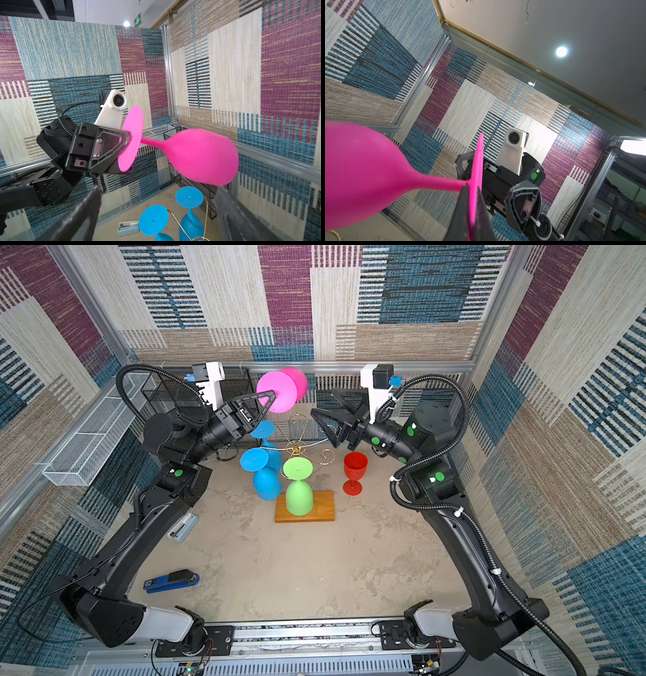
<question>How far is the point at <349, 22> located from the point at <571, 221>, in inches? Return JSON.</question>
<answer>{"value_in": 44.2}</answer>
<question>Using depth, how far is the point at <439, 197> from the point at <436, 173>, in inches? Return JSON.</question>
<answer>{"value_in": 4.6}</answer>
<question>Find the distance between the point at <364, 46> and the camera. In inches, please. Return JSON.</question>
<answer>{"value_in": 15.3}</answer>
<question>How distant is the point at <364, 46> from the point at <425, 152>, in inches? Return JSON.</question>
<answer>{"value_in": 20.9}</answer>
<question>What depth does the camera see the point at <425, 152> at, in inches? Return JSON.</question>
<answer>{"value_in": 29.4}</answer>
